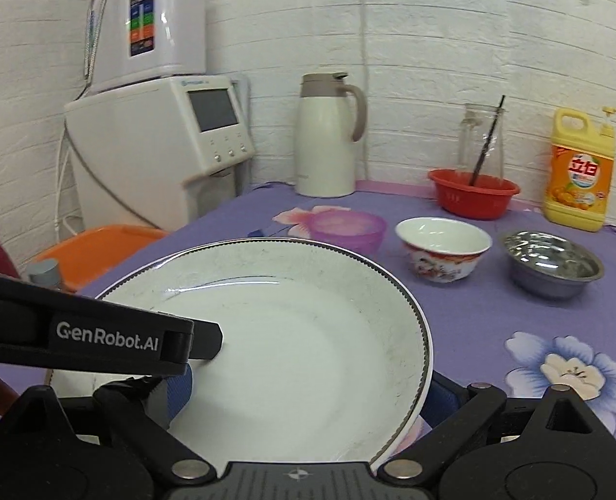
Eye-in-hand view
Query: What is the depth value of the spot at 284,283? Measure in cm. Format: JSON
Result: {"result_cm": 17.1}
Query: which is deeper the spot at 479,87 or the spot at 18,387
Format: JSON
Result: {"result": "spot at 479,87"}
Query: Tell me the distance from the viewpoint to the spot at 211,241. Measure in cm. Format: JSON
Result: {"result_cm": 52.1}
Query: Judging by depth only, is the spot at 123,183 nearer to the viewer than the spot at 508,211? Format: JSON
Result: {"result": false}
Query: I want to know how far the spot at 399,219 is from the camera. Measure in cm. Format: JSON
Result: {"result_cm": 60.9}
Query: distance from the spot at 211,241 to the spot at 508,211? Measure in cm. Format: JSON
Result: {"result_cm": 58.4}
